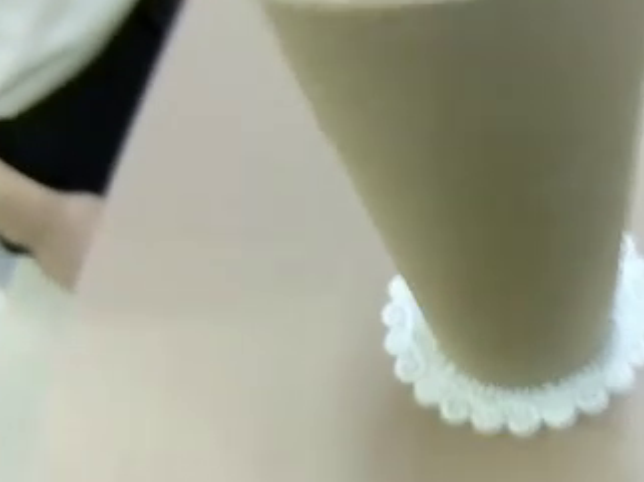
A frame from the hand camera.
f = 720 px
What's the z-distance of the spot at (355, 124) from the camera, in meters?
approx. 0.135 m

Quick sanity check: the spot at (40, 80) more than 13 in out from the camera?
yes

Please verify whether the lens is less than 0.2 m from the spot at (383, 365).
no

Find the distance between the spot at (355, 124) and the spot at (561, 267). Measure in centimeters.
approx. 6.5 cm

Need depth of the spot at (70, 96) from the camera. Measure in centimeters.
approx. 56.7 cm

